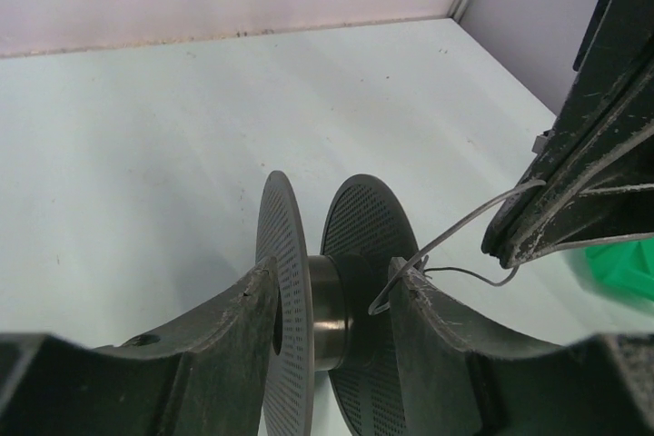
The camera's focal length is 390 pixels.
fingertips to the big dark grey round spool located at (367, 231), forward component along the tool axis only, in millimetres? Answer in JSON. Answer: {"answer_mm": 82}
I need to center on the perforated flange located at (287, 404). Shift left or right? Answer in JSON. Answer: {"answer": "left"}
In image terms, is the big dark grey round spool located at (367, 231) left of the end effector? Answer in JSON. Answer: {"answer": false}
